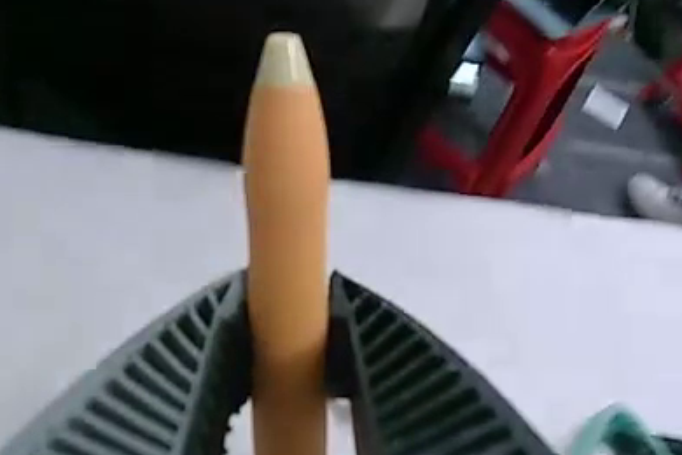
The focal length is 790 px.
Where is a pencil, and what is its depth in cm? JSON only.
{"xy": [287, 147], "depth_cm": 11.6}
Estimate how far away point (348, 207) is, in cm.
50.6
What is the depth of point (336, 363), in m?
0.123
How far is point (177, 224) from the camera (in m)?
0.465
